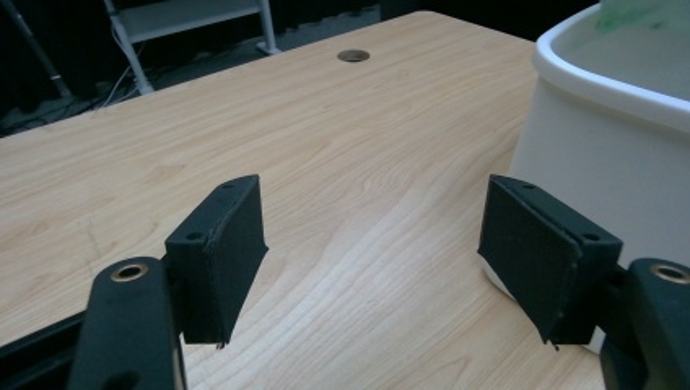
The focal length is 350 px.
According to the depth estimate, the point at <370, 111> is 41.7 cm from the camera.
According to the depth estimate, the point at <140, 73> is 177.3 cm from the camera.
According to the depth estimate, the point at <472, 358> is 21.0 cm from the camera.
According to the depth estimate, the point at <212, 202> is 8.8 cm from the camera.
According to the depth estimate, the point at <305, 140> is 37.7 cm from the camera.
